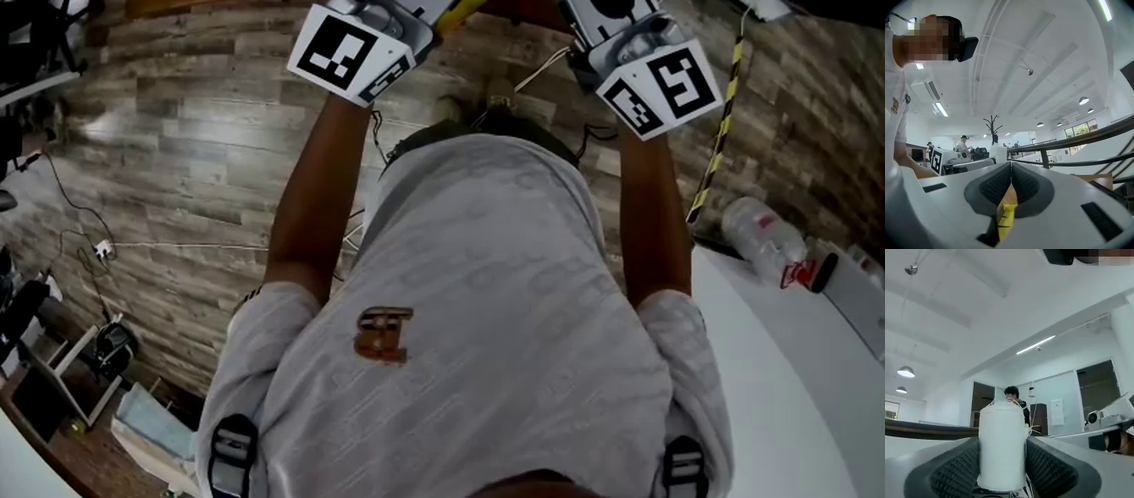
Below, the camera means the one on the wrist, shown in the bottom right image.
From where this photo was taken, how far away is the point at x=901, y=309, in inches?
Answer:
115.4 inches.
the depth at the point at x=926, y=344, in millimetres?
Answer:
The point at x=926, y=344 sits about 4408 millimetres away.
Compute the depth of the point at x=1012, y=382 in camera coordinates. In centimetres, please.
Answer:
Roughly 522.9 centimetres from the viewpoint.
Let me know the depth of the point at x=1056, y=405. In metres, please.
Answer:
I'd say 3.749 metres.
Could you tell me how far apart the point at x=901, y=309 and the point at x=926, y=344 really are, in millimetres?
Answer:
Straight line: 1688 millimetres.
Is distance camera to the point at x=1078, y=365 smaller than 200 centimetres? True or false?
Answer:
false
